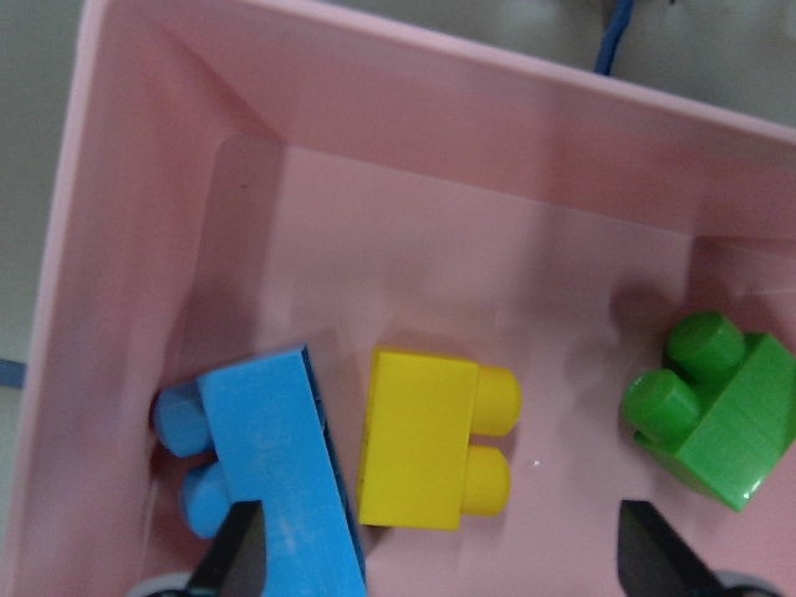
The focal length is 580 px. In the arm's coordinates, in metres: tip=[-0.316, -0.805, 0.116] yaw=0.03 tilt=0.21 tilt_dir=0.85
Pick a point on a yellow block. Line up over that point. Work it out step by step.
Yellow block: at (424, 478)
Going straight down, the gripper lands at: (405, 446)
Gap right in the image ≈ 0.008 m
Gap up in the image ≈ -0.014 m
Image right, in the arm's axes = (cos(yaw), sin(yaw)) = (cos(0.03), sin(0.03)) = (1.000, 0.030)
Image up, in the arm's axes = (-sin(yaw), cos(yaw)) = (-0.030, 1.000)
Move = gap right × image right + gap up × image up = 0.008 × (1.000, 0.030) + (-0.014) × (-0.030, 1.000) = (0.008, -0.014) m
Target = tip + move = (-0.316, -0.805) + (0.008, -0.014) = (-0.308, -0.819) m
Distance to move = √(0.008² + (-0.014)²) = 0.016 m
Lined up already (within 0.02 m)? 0.016 < 0.02, so yes
